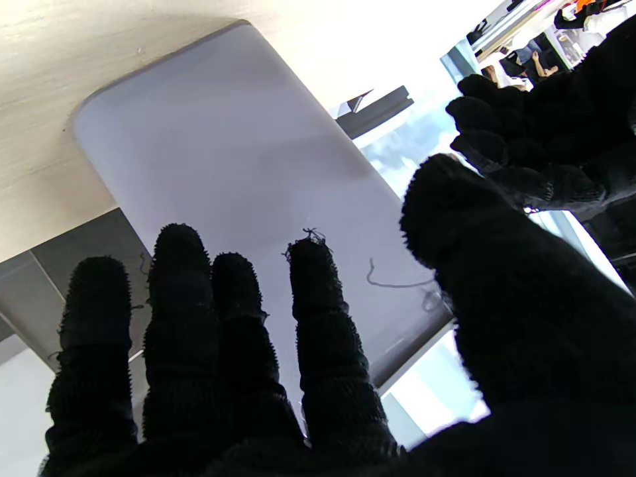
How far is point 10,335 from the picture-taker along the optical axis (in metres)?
0.373

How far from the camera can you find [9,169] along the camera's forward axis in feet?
0.714

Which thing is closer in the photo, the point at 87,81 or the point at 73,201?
the point at 87,81

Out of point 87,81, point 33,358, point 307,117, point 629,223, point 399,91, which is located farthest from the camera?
point 629,223

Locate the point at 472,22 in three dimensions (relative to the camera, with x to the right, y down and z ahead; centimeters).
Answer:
(32.0, -45.1, 79.2)

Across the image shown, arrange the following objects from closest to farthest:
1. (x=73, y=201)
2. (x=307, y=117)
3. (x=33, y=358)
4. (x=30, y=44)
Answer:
(x=30, y=44), (x=307, y=117), (x=73, y=201), (x=33, y=358)

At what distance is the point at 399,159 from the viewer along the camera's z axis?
0.864 meters

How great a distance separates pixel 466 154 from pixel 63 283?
456mm

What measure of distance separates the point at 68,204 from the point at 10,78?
0.568ft

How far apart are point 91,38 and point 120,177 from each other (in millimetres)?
73

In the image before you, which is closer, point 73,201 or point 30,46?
point 30,46

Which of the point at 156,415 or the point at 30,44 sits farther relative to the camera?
the point at 30,44

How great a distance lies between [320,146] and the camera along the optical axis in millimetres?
249

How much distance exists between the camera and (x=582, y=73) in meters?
0.224

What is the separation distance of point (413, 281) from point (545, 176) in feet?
0.307

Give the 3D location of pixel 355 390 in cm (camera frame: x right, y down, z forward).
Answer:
(1.2, 4.9, 11.8)

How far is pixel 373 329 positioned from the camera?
223mm

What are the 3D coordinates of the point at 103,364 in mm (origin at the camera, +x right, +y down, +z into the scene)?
(-63, 37, 99)

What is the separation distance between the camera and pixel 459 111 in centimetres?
21.9

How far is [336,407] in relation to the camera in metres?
0.112

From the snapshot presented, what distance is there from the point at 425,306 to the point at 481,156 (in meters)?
0.096

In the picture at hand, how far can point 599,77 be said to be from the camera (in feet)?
0.703

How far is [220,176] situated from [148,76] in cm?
7.6
